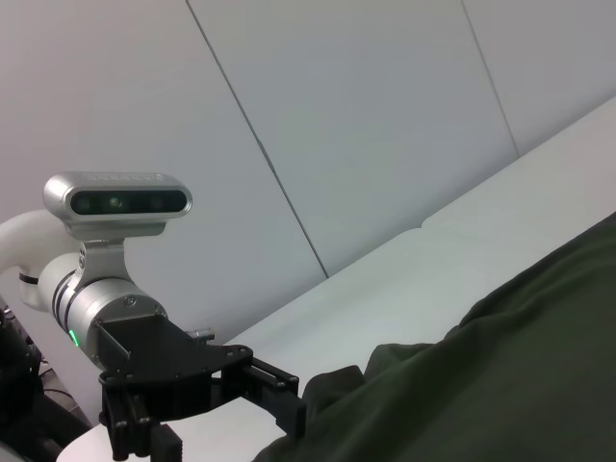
[request] Say how far the surface at (x=283, y=404) is from the surface at (x=68, y=428). Report lengths in cm. Just the number.
[reply] 173.4
[request] Say how far the surface at (x=253, y=345) is from the surface at (x=340, y=255). Report lengths in cm. Just the number.
[reply] 20.2
[request] Say how far the surface at (x=117, y=325) is from the surface at (x=577, y=362). Report lengths in cm. Just the number.
[reply] 34.0
[request] Can you tell how far the surface at (x=577, y=362) is from the camera, in cm? Just the number.
[reply] 45.5
[request] distance from camera to the surface at (x=68, y=428), in cm? Just the number.
[reply] 180.2
[request] Which of the two, the surface at (x=283, y=404) or the surface at (x=340, y=255), is further from the camera?
[reply] surface at (x=340, y=255)
[request] Find out if the surface at (x=253, y=345) is farther than 50 cm from the camera
[reply] yes
[request] Along the viewing direction, how far away is the surface at (x=304, y=313), in cm? Just the number.
[reply] 79.1
